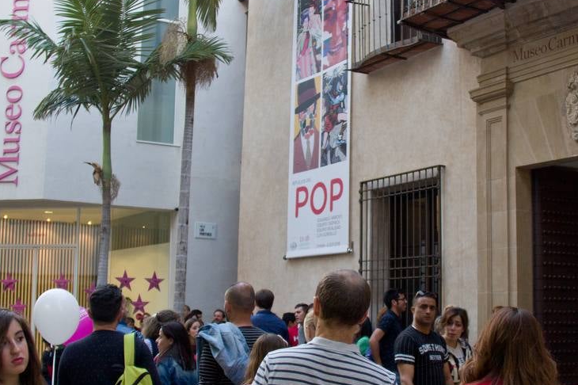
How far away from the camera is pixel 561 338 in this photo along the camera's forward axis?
10.3m

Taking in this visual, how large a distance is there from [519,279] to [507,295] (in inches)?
9.8

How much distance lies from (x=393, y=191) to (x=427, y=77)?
1.71 meters

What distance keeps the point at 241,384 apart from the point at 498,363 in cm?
254

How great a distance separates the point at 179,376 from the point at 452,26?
20.4ft

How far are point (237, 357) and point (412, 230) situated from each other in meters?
7.16

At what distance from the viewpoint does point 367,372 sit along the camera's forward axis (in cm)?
300

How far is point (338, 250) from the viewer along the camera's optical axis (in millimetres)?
13050

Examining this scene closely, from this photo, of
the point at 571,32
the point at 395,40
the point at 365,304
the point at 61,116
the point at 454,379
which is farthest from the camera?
the point at 61,116

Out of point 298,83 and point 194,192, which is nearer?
point 298,83

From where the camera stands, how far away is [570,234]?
34.9 ft

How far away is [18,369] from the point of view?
10.9ft

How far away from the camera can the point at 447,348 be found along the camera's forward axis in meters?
6.80

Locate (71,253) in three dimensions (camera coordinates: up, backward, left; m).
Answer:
(-1.46, -20.71, 5.22)

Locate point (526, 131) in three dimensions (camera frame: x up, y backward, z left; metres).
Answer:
(0.72, -10.20, -2.85)

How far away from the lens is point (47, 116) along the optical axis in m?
17.0

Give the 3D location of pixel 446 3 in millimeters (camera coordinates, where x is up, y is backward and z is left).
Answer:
(2194, -10024, -1831)

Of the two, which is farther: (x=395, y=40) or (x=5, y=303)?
(x=5, y=303)

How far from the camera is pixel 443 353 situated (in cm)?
651

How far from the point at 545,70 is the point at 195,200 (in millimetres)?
11235

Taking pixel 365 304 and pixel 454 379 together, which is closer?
pixel 365 304

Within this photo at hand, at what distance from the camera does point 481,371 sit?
122 inches

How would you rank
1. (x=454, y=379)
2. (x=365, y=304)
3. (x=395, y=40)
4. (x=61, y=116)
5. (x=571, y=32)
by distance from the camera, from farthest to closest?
(x=61, y=116), (x=395, y=40), (x=571, y=32), (x=454, y=379), (x=365, y=304)
